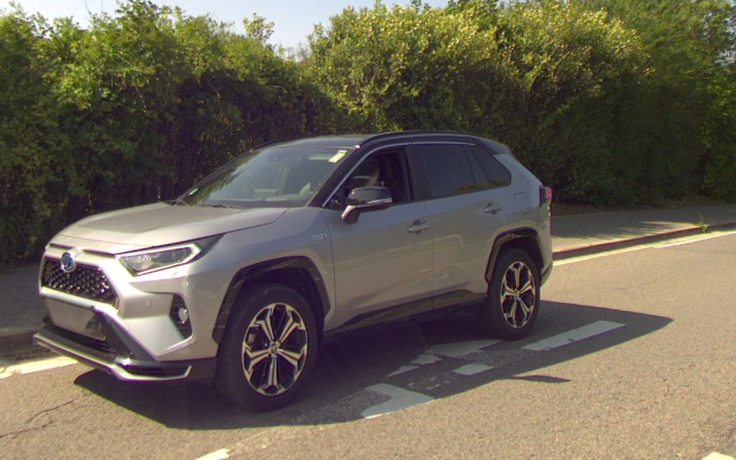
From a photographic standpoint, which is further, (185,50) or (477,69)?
(477,69)

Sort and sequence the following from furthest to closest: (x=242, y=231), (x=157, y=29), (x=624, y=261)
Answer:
1. (x=624, y=261)
2. (x=157, y=29)
3. (x=242, y=231)

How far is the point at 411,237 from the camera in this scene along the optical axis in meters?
5.40

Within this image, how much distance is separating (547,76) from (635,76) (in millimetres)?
2561

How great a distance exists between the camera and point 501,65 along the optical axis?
594 inches

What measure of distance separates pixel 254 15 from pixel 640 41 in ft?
30.8

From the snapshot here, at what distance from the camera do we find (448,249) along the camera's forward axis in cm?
578

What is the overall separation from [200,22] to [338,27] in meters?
4.38

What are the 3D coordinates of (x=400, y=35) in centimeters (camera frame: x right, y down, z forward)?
(56, -328, 1320)

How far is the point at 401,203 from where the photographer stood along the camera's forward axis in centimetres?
514

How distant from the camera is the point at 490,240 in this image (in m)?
6.16

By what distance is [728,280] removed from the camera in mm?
10259

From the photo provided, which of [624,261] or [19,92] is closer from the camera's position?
[19,92]

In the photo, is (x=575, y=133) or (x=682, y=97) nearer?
(x=575, y=133)

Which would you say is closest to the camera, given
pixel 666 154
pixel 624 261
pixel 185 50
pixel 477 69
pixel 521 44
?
pixel 185 50

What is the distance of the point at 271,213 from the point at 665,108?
19111 millimetres

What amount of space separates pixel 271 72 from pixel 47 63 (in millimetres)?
3624

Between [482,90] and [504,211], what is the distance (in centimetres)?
910

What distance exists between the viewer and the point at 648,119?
20218mm

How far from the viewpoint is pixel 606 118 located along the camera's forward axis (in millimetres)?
18436

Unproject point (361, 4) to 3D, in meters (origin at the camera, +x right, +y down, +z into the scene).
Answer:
(-0.13, -4.20, 14.43)

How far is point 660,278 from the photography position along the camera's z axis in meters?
10.3

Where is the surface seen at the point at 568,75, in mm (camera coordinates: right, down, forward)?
(4099, -3132, 16346)
